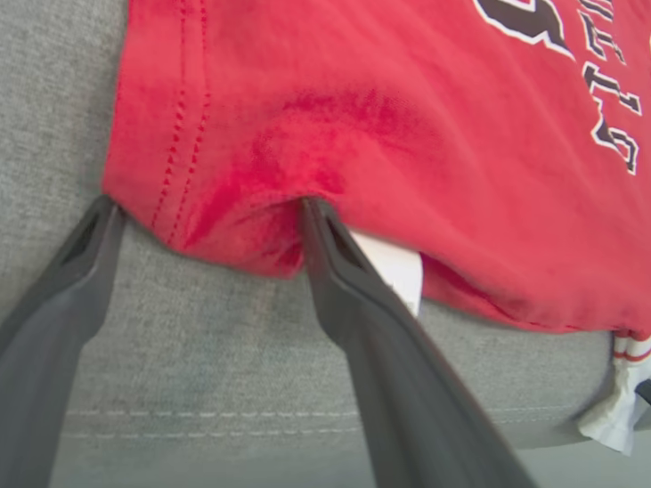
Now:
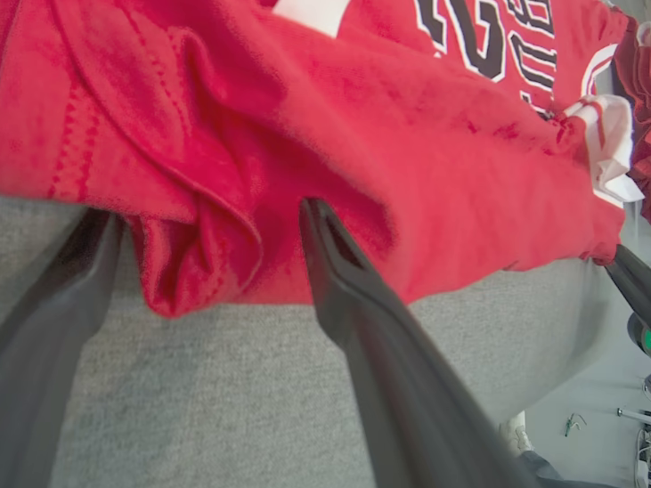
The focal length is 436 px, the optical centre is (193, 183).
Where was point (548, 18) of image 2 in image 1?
out of view
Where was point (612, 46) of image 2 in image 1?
out of view
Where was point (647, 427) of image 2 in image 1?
out of view
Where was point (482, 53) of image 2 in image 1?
out of view
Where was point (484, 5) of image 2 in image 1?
out of view
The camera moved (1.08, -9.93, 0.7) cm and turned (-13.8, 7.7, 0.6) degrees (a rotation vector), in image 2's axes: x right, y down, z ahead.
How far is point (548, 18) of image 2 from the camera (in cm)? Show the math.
In image 1: out of view, so can't triangulate
Depth by eye ≈ 22.8 cm
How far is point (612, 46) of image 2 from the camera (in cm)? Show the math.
In image 1: out of view, so can't triangulate
Depth by eye ≈ 29.7 cm
